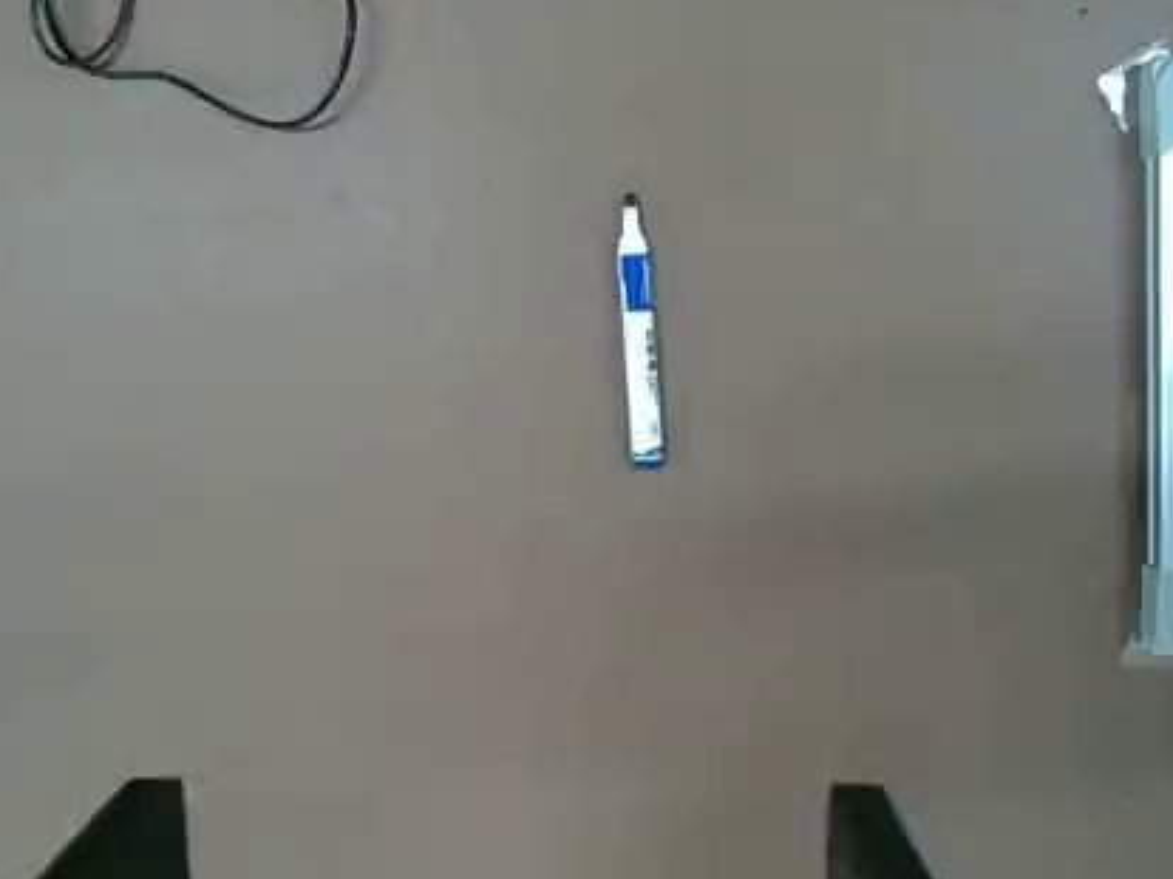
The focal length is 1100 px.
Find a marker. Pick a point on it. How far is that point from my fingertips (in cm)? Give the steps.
Where the fingertips would meet: pixel (513, 801), depth ≈ 15.6 cm
Marker: pixel (638, 336), depth ≈ 54.8 cm
Ahead = object depth − fingertip depth = 54.8 − 15.6 = 39.2 cm
Right of the fingertips ≈ 4.2 cm
Down from the fingertips ≈ -10.4 cm
Total distance = √(ahead² + right² + down²) = √(39.2² + 4.2² + (-10.4)²) = 40.8 cm
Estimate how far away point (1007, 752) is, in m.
0.581
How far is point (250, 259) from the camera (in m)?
0.563
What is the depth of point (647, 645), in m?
0.582
